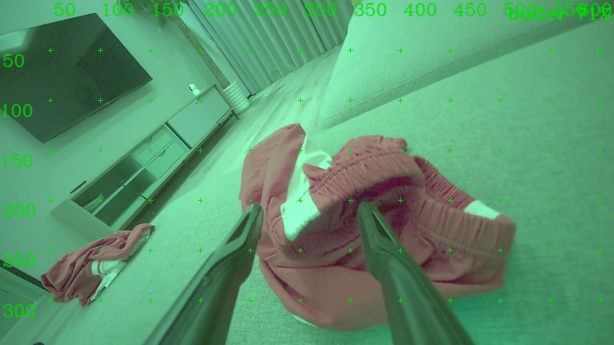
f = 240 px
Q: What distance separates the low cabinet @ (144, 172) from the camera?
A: about 1.96 m
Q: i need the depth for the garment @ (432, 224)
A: about 0.12 m
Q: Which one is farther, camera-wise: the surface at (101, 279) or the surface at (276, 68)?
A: the surface at (276, 68)
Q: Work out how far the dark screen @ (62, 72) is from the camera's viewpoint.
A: about 1.78 m
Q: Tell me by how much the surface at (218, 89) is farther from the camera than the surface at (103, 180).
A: about 1.10 m
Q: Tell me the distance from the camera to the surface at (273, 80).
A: about 3.75 m
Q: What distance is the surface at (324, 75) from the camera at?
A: about 2.30 m
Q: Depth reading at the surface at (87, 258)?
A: about 0.39 m
